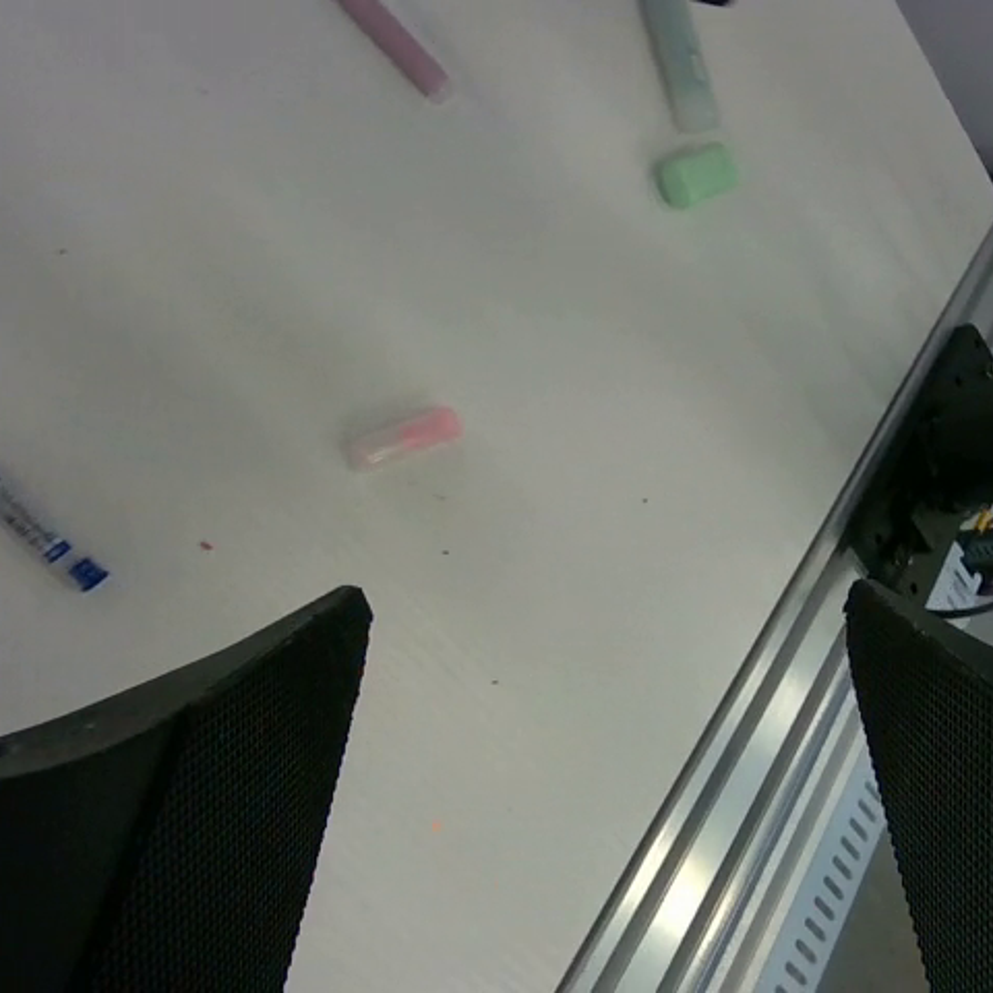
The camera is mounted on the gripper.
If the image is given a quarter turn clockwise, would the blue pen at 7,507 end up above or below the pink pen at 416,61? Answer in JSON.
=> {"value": "above"}
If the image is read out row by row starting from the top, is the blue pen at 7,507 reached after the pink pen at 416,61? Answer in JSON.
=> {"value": "yes"}
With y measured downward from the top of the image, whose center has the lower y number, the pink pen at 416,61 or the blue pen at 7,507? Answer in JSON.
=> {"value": "the pink pen"}
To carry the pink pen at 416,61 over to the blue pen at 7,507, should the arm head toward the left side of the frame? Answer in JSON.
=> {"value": "yes"}
